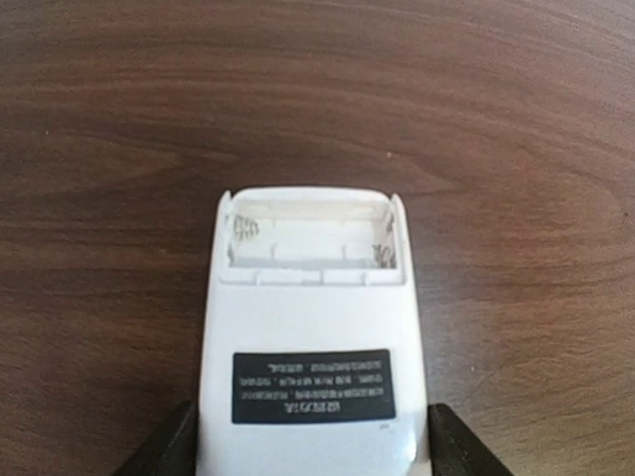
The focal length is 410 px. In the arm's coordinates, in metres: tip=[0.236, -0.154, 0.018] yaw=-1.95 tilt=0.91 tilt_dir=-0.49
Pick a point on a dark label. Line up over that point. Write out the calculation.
Dark label: pixel (281, 389)
Where the gripper would land: (314, 425)
Gap right in the picture ≈ -0.009 m
Gap up in the picture ≈ 0.008 m
Picture right, in the arm's axes = (cos(yaw), sin(yaw)) = (cos(-1.95), sin(-1.95)) = (-0.370, -0.929)
Picture up, in the arm's axes = (-sin(yaw), cos(yaw)) = (0.929, -0.370)
Move = gap right * picture right + gap up * picture up = -0.009 * (-0.370, -0.929) + 0.008 * (0.929, -0.370) = (0.011, 0.005) m
Target = tip + move = (0.236, -0.154) + (0.011, 0.005) = (0.247, -0.149) m
Length of the move = sqrt(0.011^2 + 0.005^2) = 0.012 m
Lined up before moving (within 0.02 m)? 0.012 < 0.02, so yes
